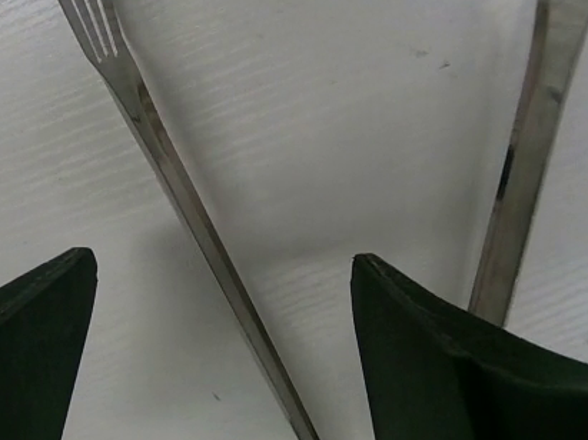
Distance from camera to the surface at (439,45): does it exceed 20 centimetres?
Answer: nope
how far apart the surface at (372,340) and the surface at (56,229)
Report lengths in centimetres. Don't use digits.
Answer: eleven centimetres
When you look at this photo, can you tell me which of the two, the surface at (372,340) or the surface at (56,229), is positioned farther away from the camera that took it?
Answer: the surface at (56,229)
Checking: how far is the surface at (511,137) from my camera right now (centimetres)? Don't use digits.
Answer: seventeen centimetres
